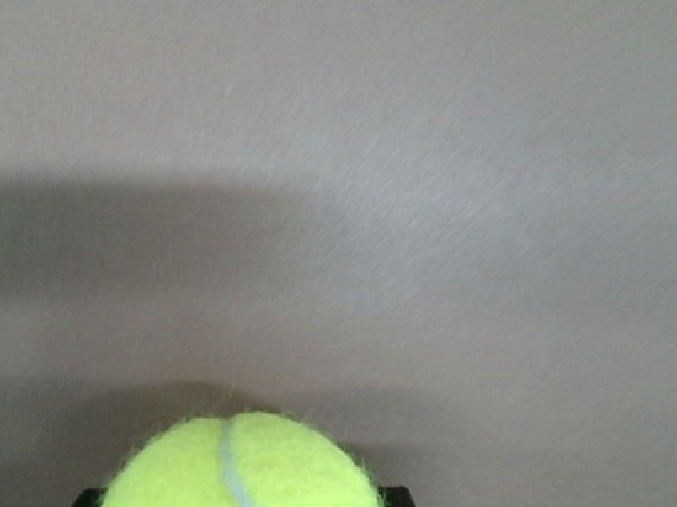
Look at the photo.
Question: Estimate how far from the lens the spot at pixel [576, 374] is. (in inches)
Answer: 7.3

Question: Assess if the spot at pixel [519, 334] is at a larger distance from the camera than the spot at pixel [369, 482]. Return a boolean.
Answer: True

Question: Taking the spot at pixel [275, 487] as the closer one, how much farther is the spot at pixel [111, 283], in inches?
Answer: 1.8

Question: Give me the range from the camera to the spot at pixel [228, 149]. (in inches)
Answer: 6.5

Question: Let me know whether the spot at pixel [233, 219] is farther from the camera than 3 inches. Return a boolean.
Answer: True

Question: I'm wondering how far the spot at pixel [576, 374] is from the spot at pixel [111, 283]. (in inches)
Answer: 5.1

Question: Estimate the distance that separates the spot at pixel [228, 149] and the spot at pixel [369, 482]. (in inches)
Answer: 3.5

